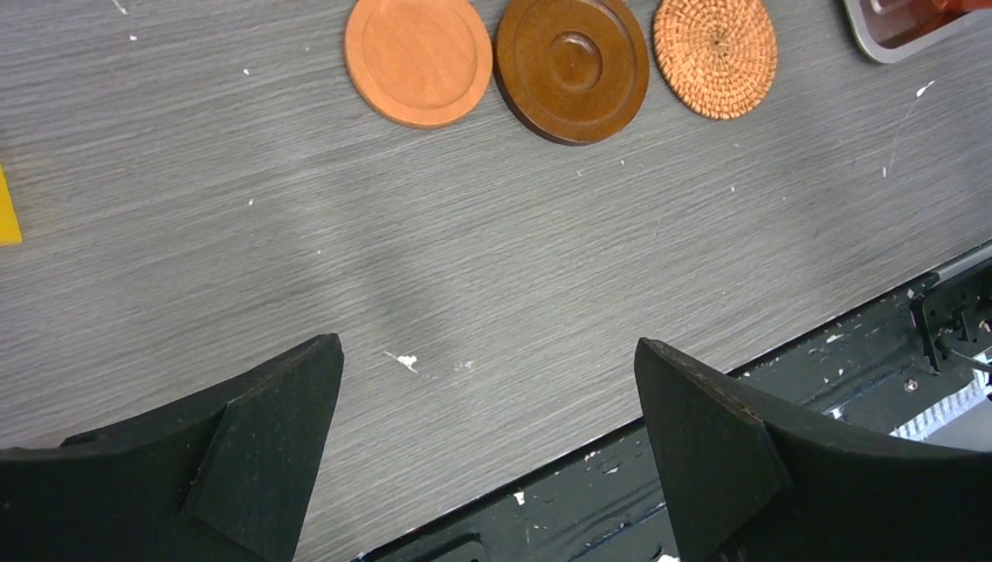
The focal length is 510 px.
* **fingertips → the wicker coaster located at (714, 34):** 33.8 cm.
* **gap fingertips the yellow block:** 25.8 cm.
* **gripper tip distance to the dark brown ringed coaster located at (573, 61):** 25.3 cm.
